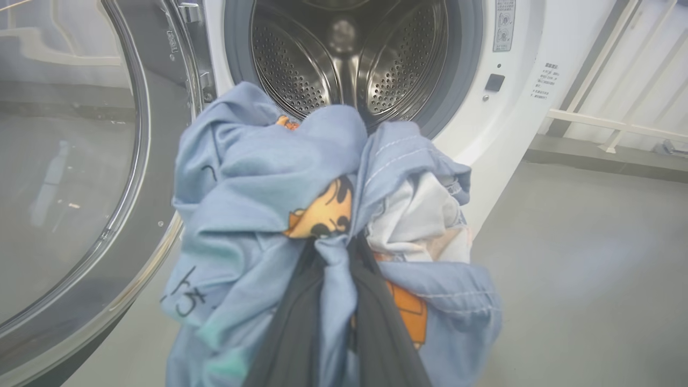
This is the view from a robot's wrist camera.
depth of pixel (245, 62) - 330 millimeters
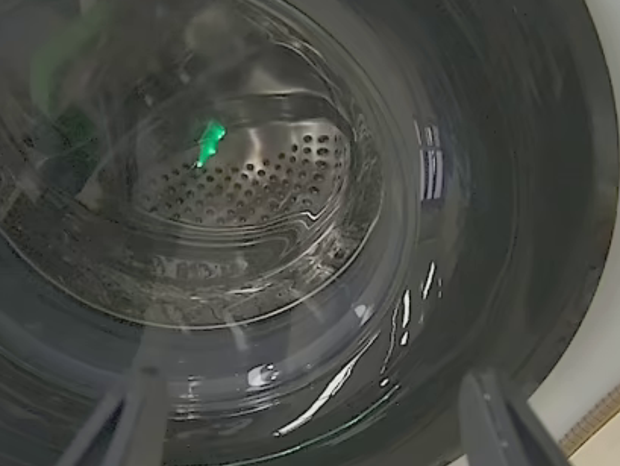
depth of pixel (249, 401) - 483 millimeters
